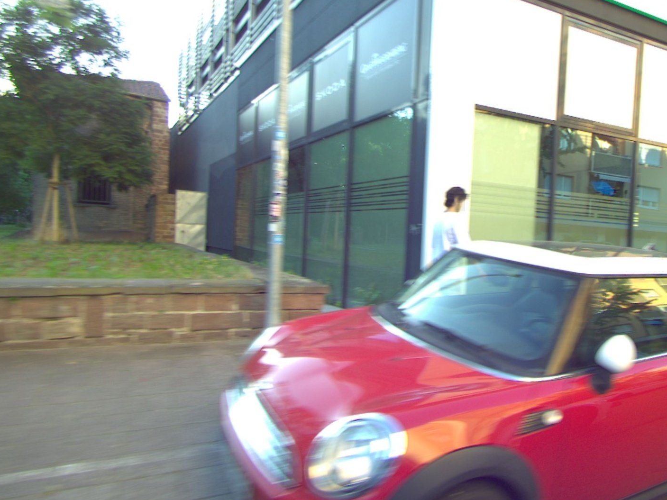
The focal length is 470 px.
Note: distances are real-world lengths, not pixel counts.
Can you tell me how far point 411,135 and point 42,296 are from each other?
426cm

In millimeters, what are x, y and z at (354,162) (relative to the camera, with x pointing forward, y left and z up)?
(15773, -753, 2856)

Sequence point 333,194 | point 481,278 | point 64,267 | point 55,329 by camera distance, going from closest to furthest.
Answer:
point 481,278 → point 55,329 → point 64,267 → point 333,194

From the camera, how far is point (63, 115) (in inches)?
480

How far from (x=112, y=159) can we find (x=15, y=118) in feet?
9.49

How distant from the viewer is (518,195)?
2244cm

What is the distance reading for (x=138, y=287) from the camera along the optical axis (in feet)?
16.5

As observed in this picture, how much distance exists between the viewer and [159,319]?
205 inches

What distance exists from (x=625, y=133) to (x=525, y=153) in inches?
596

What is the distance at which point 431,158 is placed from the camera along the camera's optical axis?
5.58 m

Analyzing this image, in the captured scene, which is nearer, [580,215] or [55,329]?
[55,329]

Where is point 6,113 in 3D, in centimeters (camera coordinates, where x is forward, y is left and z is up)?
(1346, 870, 353)

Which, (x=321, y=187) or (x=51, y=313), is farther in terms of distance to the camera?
(x=321, y=187)

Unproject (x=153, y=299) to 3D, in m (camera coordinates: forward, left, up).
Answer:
(5.17, 1.89, -0.50)

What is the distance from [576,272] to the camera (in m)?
2.22

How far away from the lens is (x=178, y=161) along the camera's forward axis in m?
23.8

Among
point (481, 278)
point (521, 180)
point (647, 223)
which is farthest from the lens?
point (647, 223)

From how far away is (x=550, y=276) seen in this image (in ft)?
7.47

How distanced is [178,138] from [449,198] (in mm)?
21315

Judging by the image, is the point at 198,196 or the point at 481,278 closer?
the point at 481,278

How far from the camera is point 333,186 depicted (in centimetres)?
1624

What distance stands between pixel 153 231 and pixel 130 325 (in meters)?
12.5

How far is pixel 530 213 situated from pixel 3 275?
2257 cm
